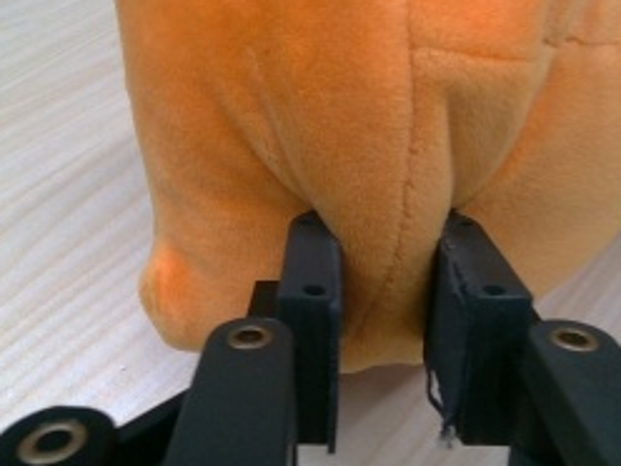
* **pixel [36, 261] distance to camera:** 0.17 metres
* **farther target (pixel [559, 251], pixel [234, 367]):** pixel [559, 251]
* **nearest pick (pixel [474, 129], pixel [554, 261]):** pixel [474, 129]
* **pixel [549, 209] depth estimate:** 0.10 metres
